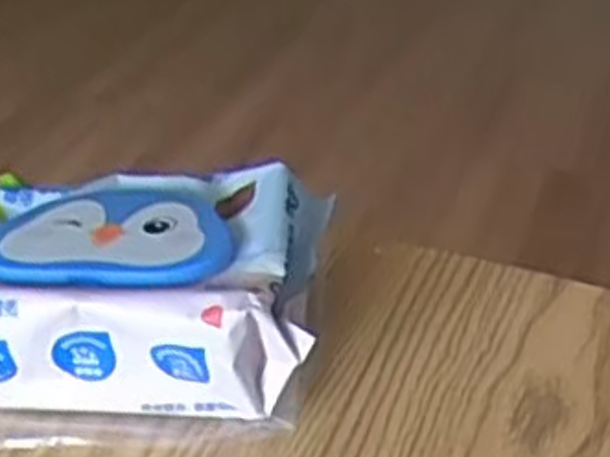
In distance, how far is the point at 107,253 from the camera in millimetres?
467

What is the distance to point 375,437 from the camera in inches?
18.39

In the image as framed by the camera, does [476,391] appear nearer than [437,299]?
Yes

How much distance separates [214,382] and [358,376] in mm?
73

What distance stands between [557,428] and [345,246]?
154mm

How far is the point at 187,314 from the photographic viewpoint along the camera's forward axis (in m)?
0.437

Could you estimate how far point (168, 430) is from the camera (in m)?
0.470

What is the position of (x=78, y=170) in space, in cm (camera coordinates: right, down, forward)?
(-42.7, -10.9, 213.4)

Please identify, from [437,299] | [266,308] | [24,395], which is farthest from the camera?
[437,299]

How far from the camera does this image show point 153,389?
0.468 metres

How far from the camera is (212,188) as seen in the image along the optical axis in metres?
0.523

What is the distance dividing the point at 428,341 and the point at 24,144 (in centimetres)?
171.3

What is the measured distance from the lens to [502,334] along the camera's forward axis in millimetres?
518

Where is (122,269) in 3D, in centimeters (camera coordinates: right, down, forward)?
(-7.4, 1.7, 45.6)

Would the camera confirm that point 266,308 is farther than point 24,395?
No

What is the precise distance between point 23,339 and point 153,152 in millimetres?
1686

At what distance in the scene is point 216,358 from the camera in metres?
0.443

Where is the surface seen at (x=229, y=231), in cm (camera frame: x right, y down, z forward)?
(-3.2, 0.1, 48.0)

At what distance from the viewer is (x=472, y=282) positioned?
1.804 feet

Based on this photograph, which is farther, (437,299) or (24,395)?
(437,299)

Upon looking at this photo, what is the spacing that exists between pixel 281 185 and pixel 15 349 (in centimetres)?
13.4

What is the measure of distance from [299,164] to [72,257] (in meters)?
2.088

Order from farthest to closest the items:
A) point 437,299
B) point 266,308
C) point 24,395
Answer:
point 437,299 → point 24,395 → point 266,308
